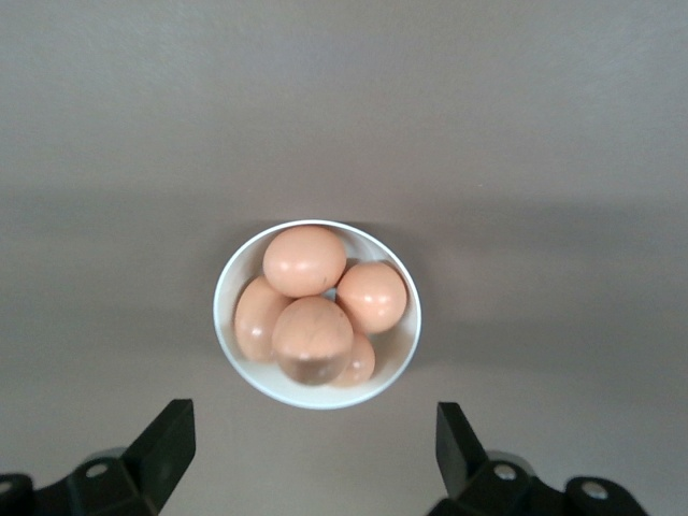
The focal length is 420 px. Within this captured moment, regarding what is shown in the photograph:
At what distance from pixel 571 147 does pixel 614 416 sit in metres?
0.202

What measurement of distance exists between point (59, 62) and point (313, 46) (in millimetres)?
152

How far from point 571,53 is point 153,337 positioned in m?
0.325

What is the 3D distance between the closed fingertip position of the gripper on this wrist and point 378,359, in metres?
0.105

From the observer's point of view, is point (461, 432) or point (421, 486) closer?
point (461, 432)

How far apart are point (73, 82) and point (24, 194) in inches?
3.26

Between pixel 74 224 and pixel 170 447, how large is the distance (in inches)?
8.35

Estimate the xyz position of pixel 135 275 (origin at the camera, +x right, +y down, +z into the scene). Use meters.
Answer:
(-0.145, 0.011, 0.285)

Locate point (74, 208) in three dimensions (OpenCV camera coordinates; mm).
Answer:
(-180, -34, 272)

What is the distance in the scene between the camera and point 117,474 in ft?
0.334

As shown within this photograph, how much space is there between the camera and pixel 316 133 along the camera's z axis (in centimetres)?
25.1

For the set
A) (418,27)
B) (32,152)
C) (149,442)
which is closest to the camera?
(149,442)

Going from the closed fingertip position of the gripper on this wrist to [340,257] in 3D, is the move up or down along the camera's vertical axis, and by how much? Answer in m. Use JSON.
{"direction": "up", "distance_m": 0.061}

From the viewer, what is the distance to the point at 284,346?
0.704 ft

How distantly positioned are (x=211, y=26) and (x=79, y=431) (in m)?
0.318

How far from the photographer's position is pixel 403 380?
30.3 centimetres

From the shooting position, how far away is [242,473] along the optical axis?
0.336 metres

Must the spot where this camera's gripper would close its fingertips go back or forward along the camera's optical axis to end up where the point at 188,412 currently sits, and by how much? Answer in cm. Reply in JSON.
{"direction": "back", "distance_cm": 2.1}

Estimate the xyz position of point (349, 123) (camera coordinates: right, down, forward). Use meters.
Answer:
(0.002, -0.082, 0.249)

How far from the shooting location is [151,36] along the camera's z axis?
0.238 meters

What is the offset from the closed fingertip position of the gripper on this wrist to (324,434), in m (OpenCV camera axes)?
(-0.007, 0.076, 0.157)

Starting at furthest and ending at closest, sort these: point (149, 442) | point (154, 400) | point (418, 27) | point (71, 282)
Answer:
point (154, 400) > point (71, 282) > point (418, 27) > point (149, 442)

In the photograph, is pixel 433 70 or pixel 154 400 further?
pixel 154 400

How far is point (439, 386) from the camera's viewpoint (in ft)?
0.994

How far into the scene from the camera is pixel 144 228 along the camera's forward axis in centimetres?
27.4

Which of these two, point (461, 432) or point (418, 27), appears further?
point (418, 27)

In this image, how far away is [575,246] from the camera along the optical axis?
266mm
